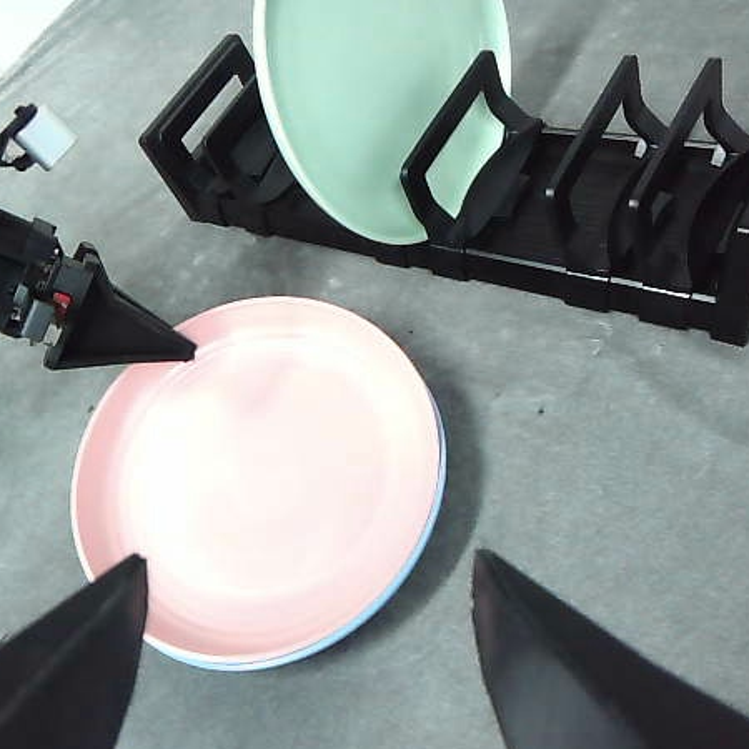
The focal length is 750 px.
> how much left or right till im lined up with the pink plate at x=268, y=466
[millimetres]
Something like 22 mm to the left.
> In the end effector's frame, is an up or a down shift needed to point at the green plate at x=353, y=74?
Move up.
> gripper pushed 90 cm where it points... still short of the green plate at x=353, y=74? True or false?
false
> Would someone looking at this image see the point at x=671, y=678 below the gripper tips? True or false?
True.
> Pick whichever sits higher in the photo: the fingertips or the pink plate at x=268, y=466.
In the photo, the pink plate at x=268, y=466 appears higher than the fingertips.
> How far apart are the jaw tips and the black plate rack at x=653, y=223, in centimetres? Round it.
Approximately 34 cm.
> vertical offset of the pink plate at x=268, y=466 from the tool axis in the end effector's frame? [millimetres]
You'd move 119 mm down.
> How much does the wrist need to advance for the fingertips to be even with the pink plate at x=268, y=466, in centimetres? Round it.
It's 28 cm.
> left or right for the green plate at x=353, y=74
Right!
